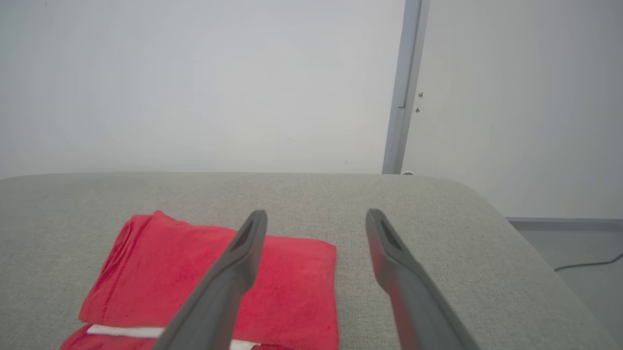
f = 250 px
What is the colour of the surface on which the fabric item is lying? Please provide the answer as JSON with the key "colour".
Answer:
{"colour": "grey"}
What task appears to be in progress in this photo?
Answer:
The gripper appears to be folding or handling a piece of cloth.
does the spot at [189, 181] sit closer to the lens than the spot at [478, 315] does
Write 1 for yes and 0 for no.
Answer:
0
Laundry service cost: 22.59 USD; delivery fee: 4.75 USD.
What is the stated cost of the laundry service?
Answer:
The stated cost of the laundry service is 22.59 USD.
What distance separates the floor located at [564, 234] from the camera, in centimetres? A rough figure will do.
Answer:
83 cm.
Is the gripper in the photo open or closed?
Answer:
It is open.
